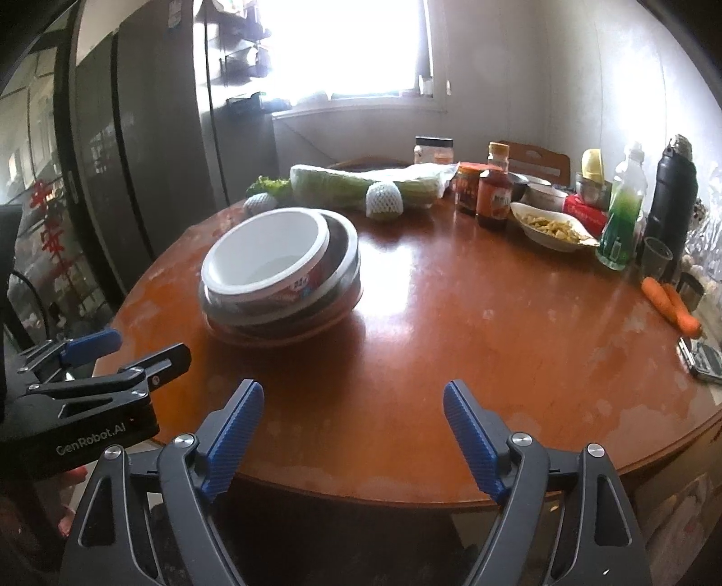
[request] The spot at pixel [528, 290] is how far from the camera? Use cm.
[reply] Close to 28.9 cm.
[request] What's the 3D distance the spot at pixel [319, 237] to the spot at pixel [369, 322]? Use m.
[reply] Best guess: 0.098 m.
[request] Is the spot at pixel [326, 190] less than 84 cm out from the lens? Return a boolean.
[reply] True
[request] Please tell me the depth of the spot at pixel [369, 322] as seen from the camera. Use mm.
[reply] That's 260 mm.
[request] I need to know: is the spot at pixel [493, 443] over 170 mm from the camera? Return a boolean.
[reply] False
